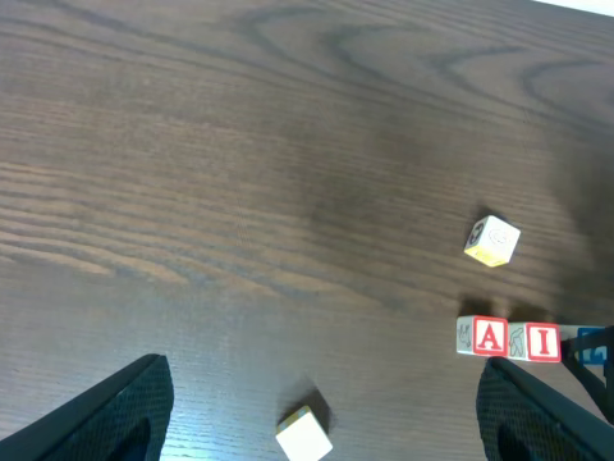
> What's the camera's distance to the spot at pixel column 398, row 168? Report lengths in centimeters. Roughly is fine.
38 centimeters
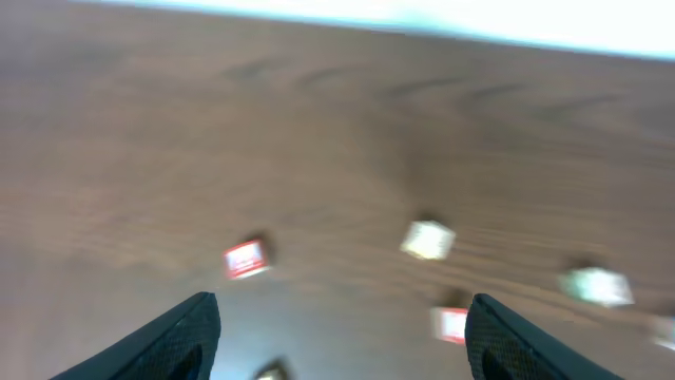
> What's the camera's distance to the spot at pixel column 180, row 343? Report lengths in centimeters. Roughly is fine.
8 centimeters
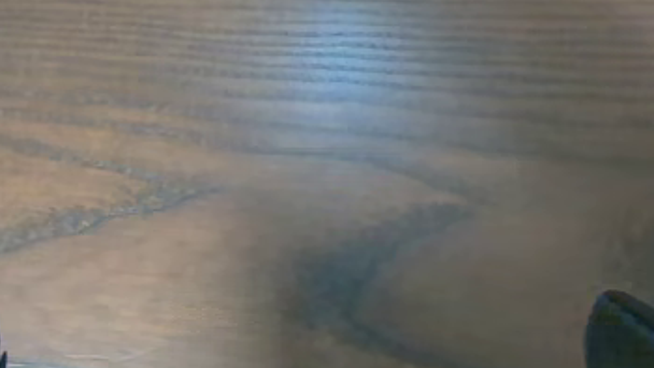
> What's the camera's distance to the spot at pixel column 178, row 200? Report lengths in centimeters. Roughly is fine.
19 centimeters
